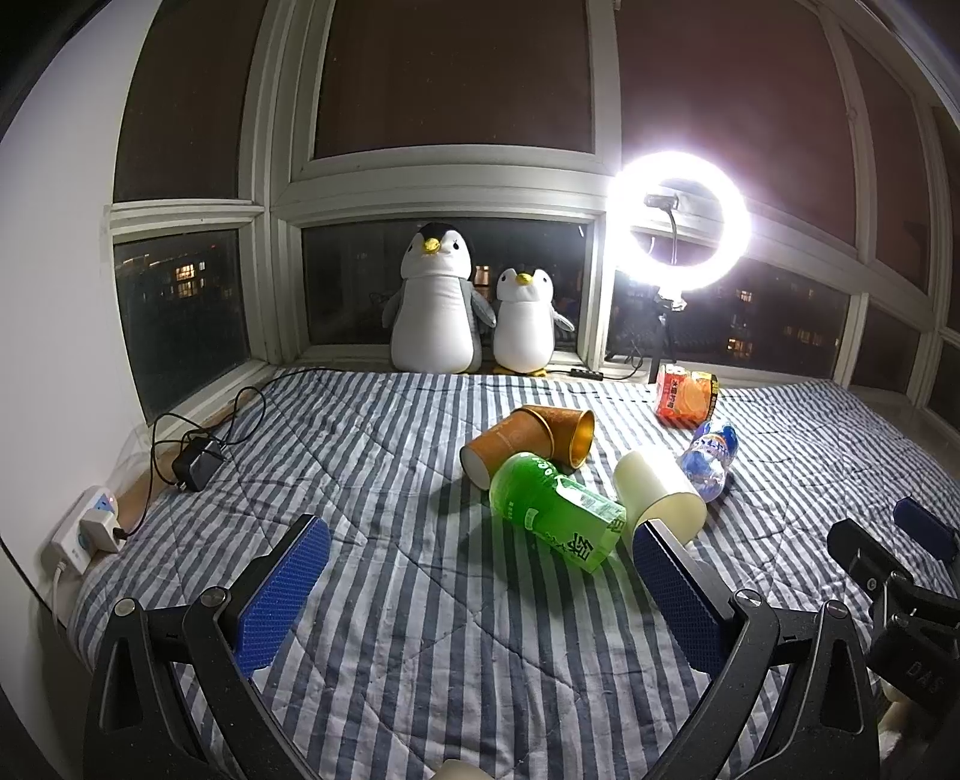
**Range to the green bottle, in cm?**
31.5 centimeters

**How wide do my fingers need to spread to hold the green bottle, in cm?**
5.8 centimeters

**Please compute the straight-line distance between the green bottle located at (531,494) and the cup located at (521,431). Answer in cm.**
9.7 centimeters

